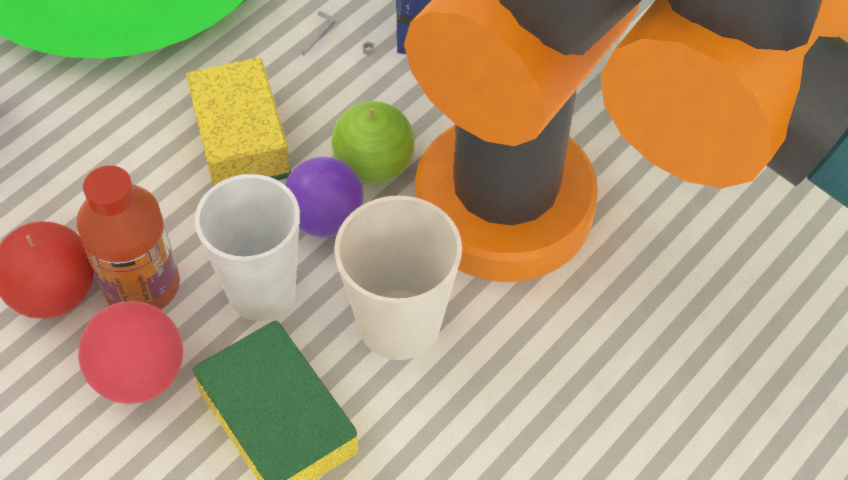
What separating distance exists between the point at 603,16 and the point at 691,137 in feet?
0.263

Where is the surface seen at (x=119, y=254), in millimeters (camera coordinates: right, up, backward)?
(-195, -9, -802)

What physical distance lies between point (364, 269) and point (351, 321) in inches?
1.81

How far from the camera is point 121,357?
0.782 meters

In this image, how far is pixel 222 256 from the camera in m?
0.784

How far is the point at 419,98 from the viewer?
3.208 feet

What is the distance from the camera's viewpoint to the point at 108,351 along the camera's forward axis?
2.566ft

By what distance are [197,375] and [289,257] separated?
0.316ft

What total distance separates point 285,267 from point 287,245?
2.6cm

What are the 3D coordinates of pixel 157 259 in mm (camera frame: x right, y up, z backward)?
(-177, -13, -829)

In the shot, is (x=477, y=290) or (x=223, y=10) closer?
(x=477, y=290)

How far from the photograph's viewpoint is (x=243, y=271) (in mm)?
797

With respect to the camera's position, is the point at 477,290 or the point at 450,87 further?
the point at 477,290

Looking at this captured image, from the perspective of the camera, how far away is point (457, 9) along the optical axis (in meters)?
0.701

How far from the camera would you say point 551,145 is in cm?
80.8

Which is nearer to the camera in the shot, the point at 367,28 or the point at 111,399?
the point at 111,399

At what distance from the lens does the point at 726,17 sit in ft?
1.980

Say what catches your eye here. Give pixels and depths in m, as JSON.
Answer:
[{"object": "hex key", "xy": [321, 32], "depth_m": 1.010}, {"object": "cup", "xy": [398, 266], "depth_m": 0.857}]
